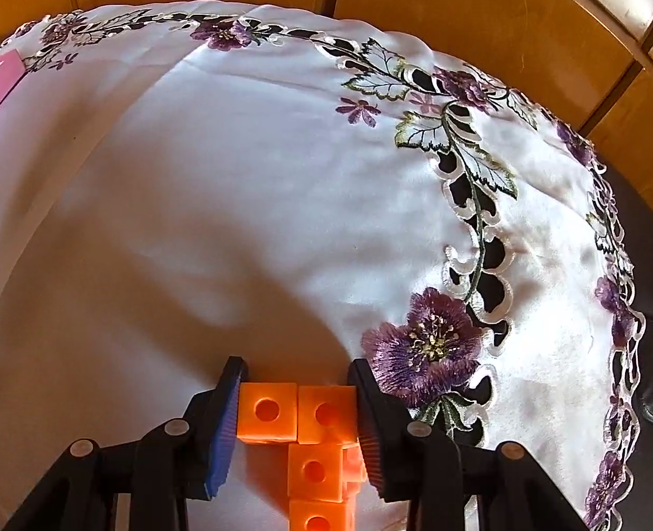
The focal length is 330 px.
Q: Which one is less deep in the scene, point (135, 370) or point (179, 118)?
A: point (135, 370)
Q: Which is farther from the spot the photo was taken from, point (471, 480) or point (148, 369)?
A: point (148, 369)
Q: Which one is less deep in the scene, point (408, 249) or point (170, 388)?
A: point (170, 388)
Q: Give me the range from the camera to point (261, 508). [meters]
A: 0.093
Q: need distance point (261, 508) to point (471, 480)
[meters]
A: 0.076
Q: Estimate, in the real 3D scene, the distance from point (408, 249) to point (135, 370). [meters]
A: 0.133
Q: Tell me the distance between point (179, 118) and point (148, 369). [meters]
A: 0.138
